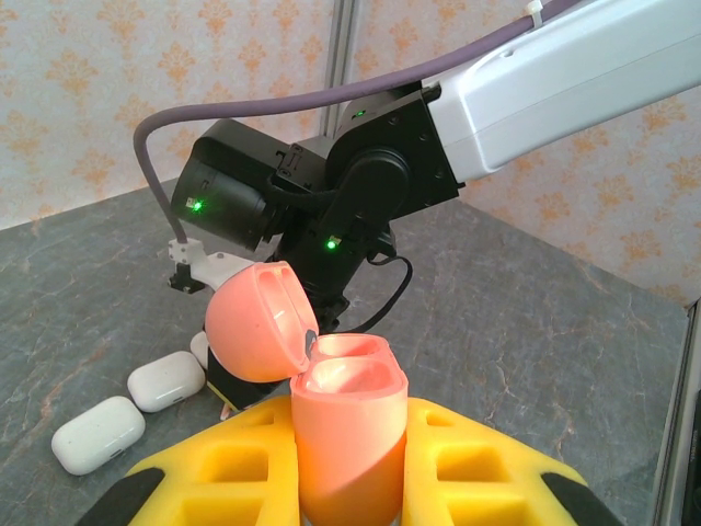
How far away from the viewer does the spot at pixel (450,143) sit?
About 21.7 centimetres.

From where this photo was taken, how far away is the spot at pixel (105,423)?
About 32.8 centimetres.

Between the spot at pixel (200,461) and the spot at pixel (554,129), what's closest to the camera?
The spot at pixel (200,461).

